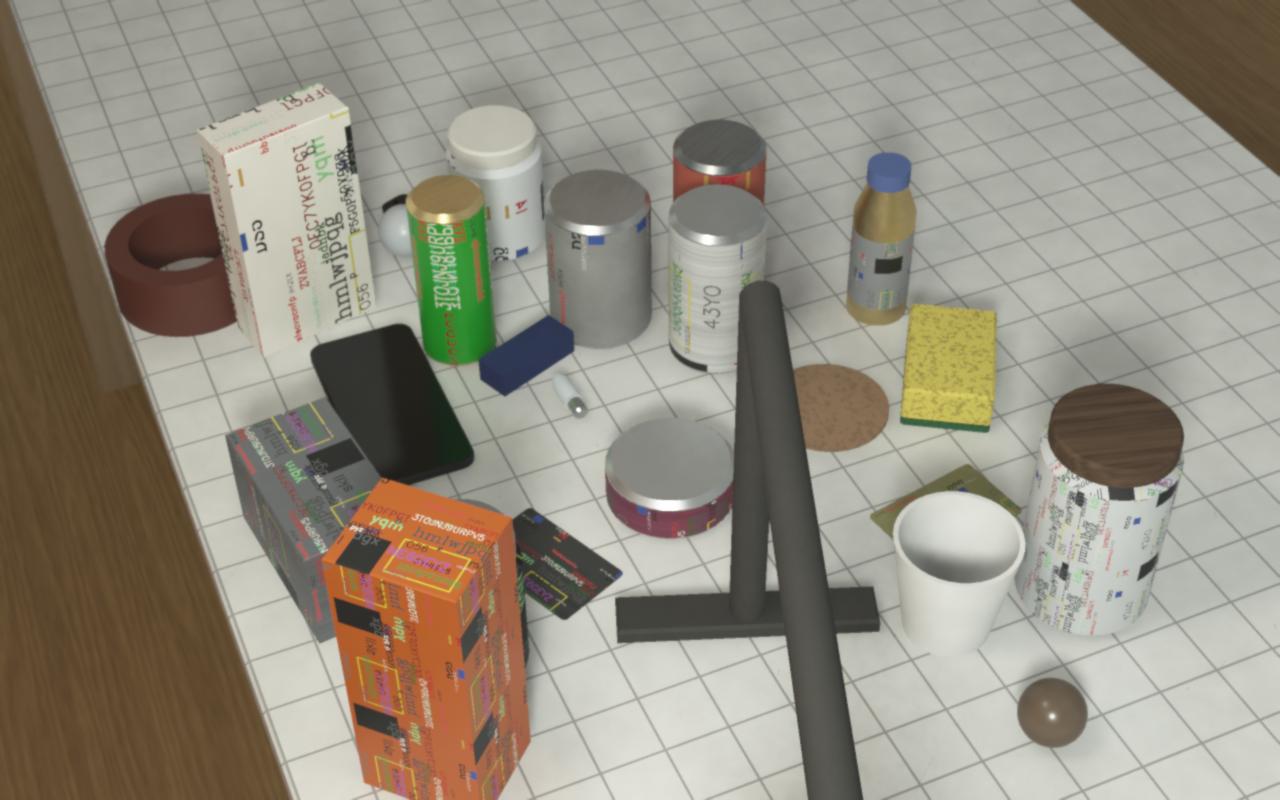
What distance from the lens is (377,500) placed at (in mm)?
944

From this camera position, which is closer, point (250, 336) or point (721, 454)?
point (721, 454)

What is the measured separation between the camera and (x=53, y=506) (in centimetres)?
216.5

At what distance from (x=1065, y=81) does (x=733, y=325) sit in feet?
1.573

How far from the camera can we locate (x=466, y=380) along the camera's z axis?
129.4 centimetres

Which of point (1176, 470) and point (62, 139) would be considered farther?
point (62, 139)

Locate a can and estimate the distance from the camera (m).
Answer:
[712,272], 1.230 m

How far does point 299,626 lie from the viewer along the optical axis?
3.706 ft

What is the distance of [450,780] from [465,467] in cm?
27.7

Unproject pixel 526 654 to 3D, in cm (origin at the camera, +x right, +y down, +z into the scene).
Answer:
(-6.8, 15.2, 109.3)

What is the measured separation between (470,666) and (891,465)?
0.398m

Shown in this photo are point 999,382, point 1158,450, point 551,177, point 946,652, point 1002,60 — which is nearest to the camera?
point 1158,450

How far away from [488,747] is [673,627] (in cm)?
16.2

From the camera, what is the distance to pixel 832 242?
55.36 inches

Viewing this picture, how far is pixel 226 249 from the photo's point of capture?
127.8 centimetres

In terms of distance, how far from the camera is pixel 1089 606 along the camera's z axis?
1.092m

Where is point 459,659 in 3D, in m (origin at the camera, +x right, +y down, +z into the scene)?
(-0.091, 0.131, 0.924)

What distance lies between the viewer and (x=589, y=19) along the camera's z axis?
1650 millimetres

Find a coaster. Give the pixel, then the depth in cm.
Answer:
(839,407), 126.4 cm
